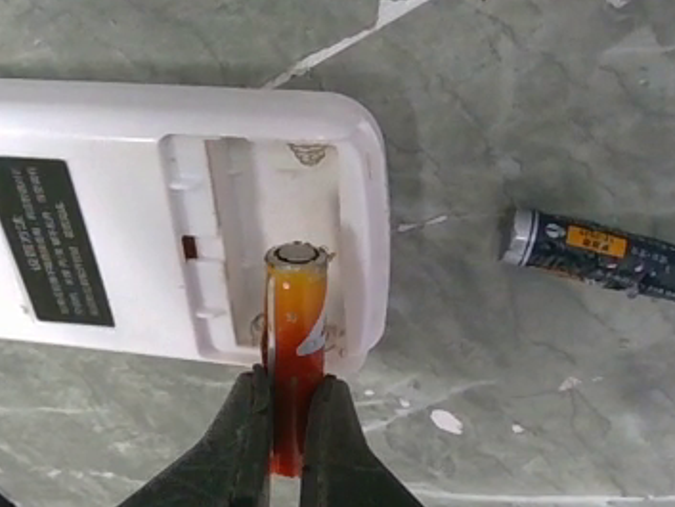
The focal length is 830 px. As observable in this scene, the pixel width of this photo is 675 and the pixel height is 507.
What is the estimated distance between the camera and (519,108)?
0.138m

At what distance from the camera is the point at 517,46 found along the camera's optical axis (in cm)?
13.2

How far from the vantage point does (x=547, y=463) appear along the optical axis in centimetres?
18.5

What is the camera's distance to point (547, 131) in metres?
0.139

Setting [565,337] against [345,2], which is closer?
[345,2]

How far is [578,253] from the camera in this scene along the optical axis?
14.2cm

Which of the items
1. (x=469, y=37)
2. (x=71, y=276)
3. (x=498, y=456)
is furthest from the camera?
(x=498, y=456)

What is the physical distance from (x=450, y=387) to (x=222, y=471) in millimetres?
90

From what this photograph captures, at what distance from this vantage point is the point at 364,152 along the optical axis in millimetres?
134

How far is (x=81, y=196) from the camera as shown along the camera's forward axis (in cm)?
14.2

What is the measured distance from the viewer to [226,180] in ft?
0.460

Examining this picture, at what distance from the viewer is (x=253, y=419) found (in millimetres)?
118

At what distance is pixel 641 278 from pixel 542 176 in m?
0.024

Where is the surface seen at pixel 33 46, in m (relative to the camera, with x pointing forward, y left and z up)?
(0.148, 0.054, 0.037)

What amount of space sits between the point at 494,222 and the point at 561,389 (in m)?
0.043

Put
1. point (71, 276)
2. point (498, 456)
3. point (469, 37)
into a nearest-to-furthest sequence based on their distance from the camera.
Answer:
point (469, 37) < point (71, 276) < point (498, 456)

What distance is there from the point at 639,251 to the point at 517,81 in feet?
0.118

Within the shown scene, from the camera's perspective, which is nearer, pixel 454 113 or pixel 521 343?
pixel 454 113

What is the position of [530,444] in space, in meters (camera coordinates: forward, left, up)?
(0.183, -0.043, -0.042)

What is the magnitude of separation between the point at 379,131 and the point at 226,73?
29 millimetres

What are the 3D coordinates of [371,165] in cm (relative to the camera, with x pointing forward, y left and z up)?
(13.6, -0.6, 1.4)

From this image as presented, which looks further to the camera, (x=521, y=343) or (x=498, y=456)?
(x=498, y=456)
